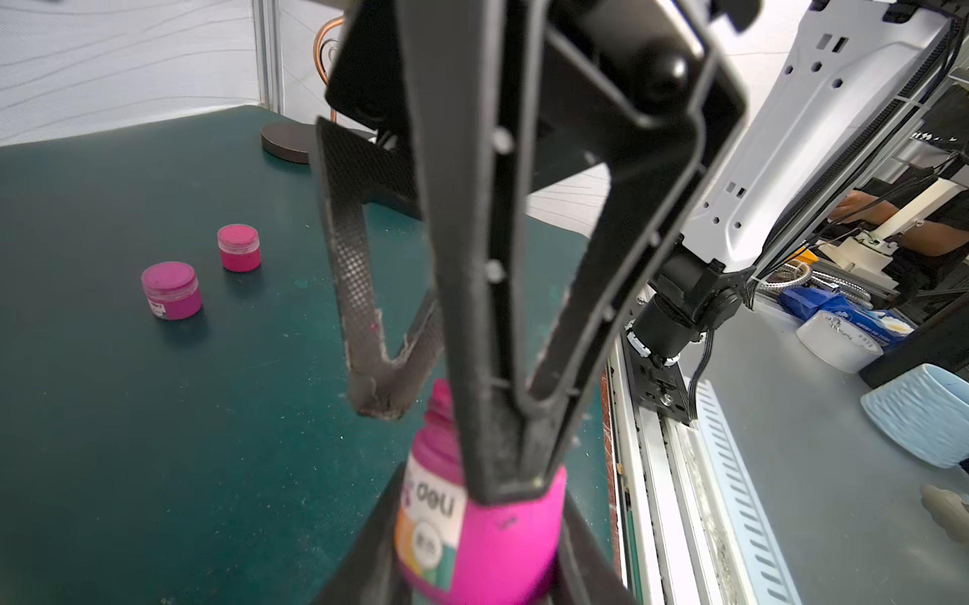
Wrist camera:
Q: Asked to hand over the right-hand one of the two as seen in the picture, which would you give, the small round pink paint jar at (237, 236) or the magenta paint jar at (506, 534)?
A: the magenta paint jar
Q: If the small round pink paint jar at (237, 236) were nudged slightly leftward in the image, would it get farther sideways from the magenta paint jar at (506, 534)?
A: yes
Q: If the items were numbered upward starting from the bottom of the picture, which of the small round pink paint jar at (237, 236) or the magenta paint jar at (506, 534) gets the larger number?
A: the small round pink paint jar
